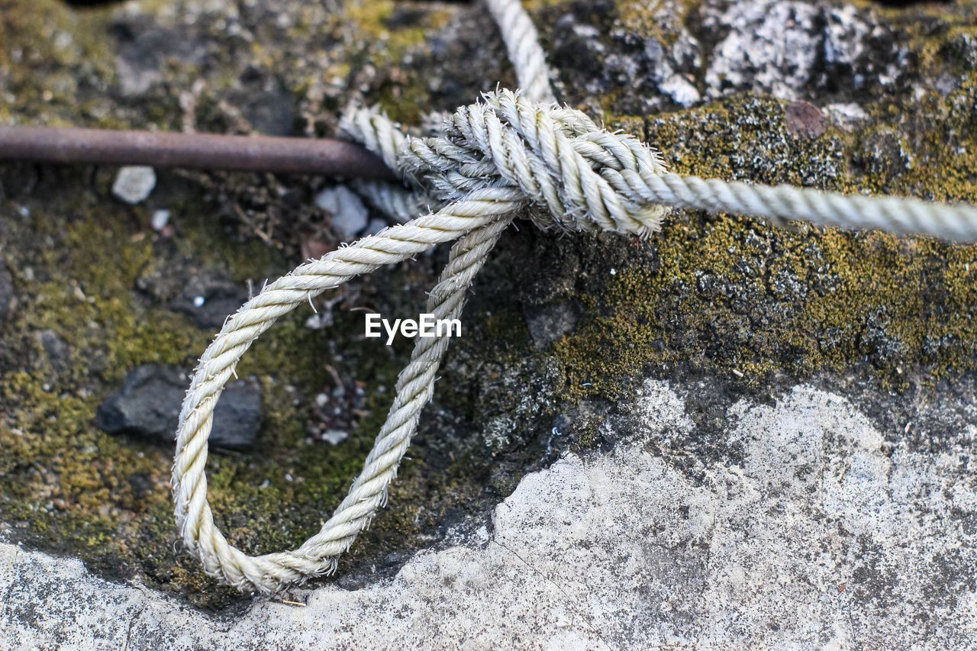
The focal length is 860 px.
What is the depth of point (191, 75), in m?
0.362
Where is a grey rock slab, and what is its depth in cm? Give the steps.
Position in the image: (165, 403)
Opposite edges: (103, 403), (261, 417)
Size in pixels = √((261 − 103)² + (417 − 403)²) = 159 px
Physical size ≈ 5.7 cm
Distance = focal length × physical size ÷ size in pixels = 860 × 5.7 ÷ 159 = 30.8 cm
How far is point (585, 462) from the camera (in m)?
0.272
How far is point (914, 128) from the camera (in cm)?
30.7
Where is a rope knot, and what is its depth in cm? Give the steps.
Position in the image: (527, 163)
Opposite edges: (343, 125), (662, 207)
Size in pixels = √((662 − 343)² + (207 − 125)²) = 329 px
Physical size ≈ 9.8 cm
Distance = focal length × physical size ÷ size in pixels = 860 × 9.8 ÷ 329 = 25.6 cm
